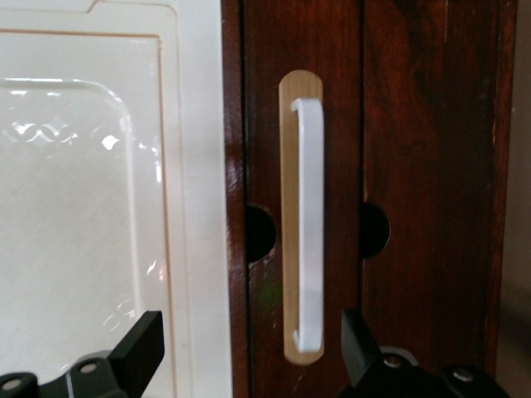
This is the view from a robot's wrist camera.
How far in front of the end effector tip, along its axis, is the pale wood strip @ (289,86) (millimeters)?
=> The approach-axis offset between the TCP and the pale wood strip @ (289,86) is 79 mm.
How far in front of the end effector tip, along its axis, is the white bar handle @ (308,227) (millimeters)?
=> The approach-axis offset between the TCP and the white bar handle @ (308,227) is 47 mm.
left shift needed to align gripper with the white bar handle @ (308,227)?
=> no
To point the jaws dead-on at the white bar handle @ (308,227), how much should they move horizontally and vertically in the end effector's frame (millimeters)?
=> In the gripper's frame, pointing the fingers straight at the white bar handle @ (308,227) calls for a shift of 33 mm to the right and 24 mm up.
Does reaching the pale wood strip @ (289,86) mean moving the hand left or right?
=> To grasp the pale wood strip @ (289,86), the jaws have to slide right.
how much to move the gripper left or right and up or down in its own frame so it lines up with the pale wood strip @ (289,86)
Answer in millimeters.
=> The alignment correction needed for the pale wood strip @ (289,86) in the end effector's frame is 23 mm to the right and 111 mm up.
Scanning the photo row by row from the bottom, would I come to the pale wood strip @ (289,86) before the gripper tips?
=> No.
